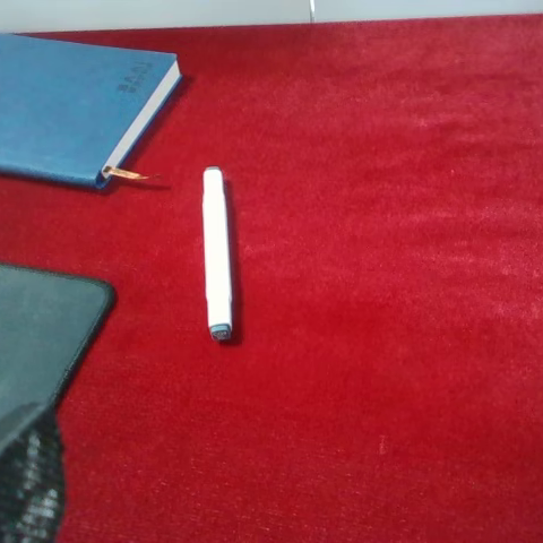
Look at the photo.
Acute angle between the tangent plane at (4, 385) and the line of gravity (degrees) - 89°
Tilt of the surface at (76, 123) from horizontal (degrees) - 1°
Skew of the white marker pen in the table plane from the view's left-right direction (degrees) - 85°
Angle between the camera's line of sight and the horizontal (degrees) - 50°
